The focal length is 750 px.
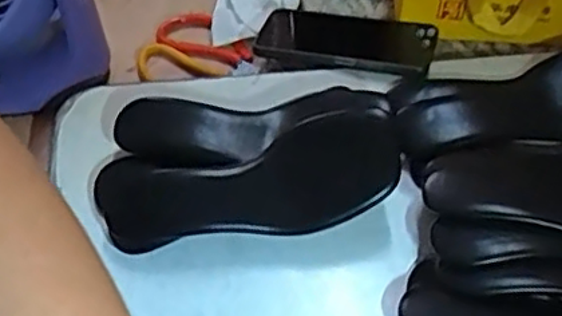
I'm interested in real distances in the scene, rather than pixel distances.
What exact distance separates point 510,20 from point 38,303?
53.2cm

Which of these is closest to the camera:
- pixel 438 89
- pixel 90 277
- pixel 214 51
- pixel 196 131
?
pixel 90 277

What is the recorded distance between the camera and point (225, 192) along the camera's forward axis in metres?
0.558

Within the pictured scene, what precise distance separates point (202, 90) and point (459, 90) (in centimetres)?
22.4

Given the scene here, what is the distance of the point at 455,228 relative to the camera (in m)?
0.534

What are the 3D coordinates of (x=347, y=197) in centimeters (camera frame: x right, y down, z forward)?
(4.8, 2.9, 55.1)

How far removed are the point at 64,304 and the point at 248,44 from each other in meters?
0.487

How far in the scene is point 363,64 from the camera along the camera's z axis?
2.193ft

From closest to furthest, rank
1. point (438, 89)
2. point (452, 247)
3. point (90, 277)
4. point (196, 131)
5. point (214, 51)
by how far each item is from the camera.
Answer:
point (90, 277) < point (452, 247) < point (196, 131) < point (438, 89) < point (214, 51)

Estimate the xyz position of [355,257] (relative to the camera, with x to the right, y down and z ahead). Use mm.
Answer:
(56, 76, 574)

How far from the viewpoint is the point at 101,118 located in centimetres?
64.3

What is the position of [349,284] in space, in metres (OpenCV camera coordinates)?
(0.051, 0.095, 0.563)

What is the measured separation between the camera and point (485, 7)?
679mm

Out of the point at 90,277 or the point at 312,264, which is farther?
the point at 312,264

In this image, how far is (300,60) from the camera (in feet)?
2.234

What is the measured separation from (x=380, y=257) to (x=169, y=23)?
0.356 meters

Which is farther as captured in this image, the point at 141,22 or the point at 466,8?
the point at 141,22

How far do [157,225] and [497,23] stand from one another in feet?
1.188

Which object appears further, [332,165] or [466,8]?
[466,8]

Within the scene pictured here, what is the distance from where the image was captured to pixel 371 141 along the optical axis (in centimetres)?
56.4

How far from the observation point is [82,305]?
0.298 metres

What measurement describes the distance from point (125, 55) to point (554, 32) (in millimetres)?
418

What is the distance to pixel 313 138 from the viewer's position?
22.35 inches
